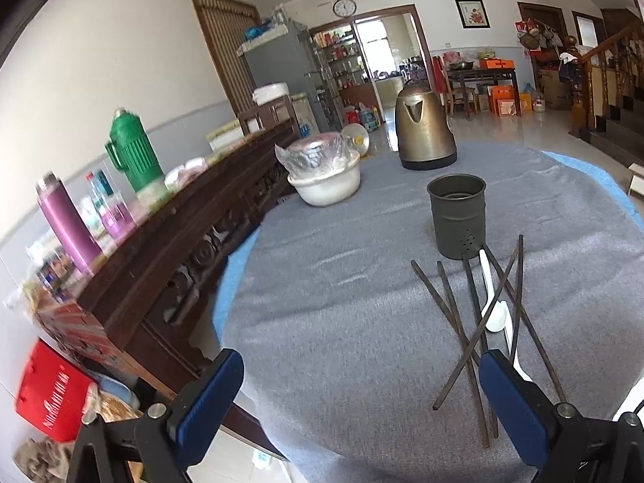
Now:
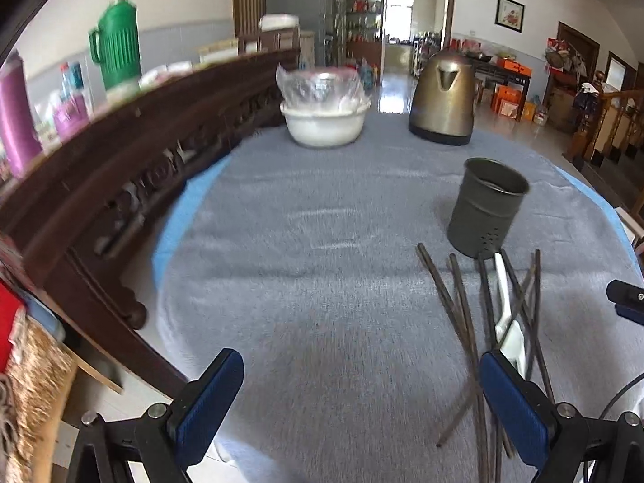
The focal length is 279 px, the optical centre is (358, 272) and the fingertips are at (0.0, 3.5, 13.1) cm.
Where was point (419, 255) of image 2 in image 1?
[413, 270]
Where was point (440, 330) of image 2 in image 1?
[435, 323]
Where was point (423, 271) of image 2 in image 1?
[417, 281]
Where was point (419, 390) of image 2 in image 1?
[420, 371]
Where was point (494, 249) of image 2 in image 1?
[476, 247]
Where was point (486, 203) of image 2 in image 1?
[454, 212]
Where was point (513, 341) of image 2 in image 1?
[498, 316]
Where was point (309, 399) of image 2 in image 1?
[337, 392]
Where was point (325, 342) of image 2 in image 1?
[347, 350]
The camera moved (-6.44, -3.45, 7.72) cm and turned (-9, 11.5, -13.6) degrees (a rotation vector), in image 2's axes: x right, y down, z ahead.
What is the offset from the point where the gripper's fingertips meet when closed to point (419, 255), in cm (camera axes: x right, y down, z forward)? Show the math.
Match in image 1: (413, 270)
Lens distortion: small
Corrected for the turn = (413, 270) rotated by (9, -11.5, 13.6) degrees = (361, 233)
Parallax in x = 361 - 419 = -58 px
Pixels from centre = 361 - 358 = 3 px
Depth = (focal length * move right - pixels from centre * move ahead) / parallax = (279 * (-6.44) - 3 * 7.72) / (-58) = (-1796.76 - 23.16) / (-58) = -1819.92 / (-58) = 31.4 cm
Right of the camera = (x - centre x) * depth / focal length = (419 - 358) * 31.4 / 279 = 6.9 cm
Down from the camera = (y - centre y) * depth / focal length = (255 - 272) * 31.4 / 279 = -1.9 cm
Offset = (right, down, depth) - fingertips = (6.9, -1.9, 31.4) - (0.0, 3.5, 13.1) = (6.9, -5.4, 18.3) cm
Would the fingertips close on that exact spot? no
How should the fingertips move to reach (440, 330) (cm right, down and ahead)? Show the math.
Match in image 1: (435, 323)
Lens distortion: small
Corrected for the turn = (435, 323) rotated by (9, -11.5, 13.6) degrees = (368, 287)
Parallax in x = 368 - 440 = -72 px
Pixels from centre = 368 - 358 = 10 px
Depth = (focal length * move right - pixels from centre * move ahead) / parallax = (279 * (-6.44) - 10 * 7.72) / (-72) = (-1796.76 - 77.2) / (-72) = -1873.96 / (-72) = 26.0 cm
Right of the camera ≈ 8.0 cm
Down from the camera ≈ 5.7 cm
Offset = (right, down, depth) - fingertips = (8.0, 5.7, 26.0) - (0.0, 3.5, 13.1) = (8.0, 2.2, 12.9) cm
Would the fingertips close on that exact spot? no
